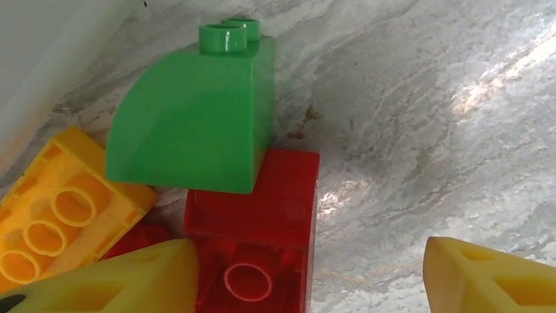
After mirroring the image left-to-right, on which side of the gripper, left or right, would the orange lego at (65, 215) sit?
right

If this photo were mirrored by mistake, on which side of the orange lego at (65, 215) would the green curved brick at (192, 126) appear, right or left?
left

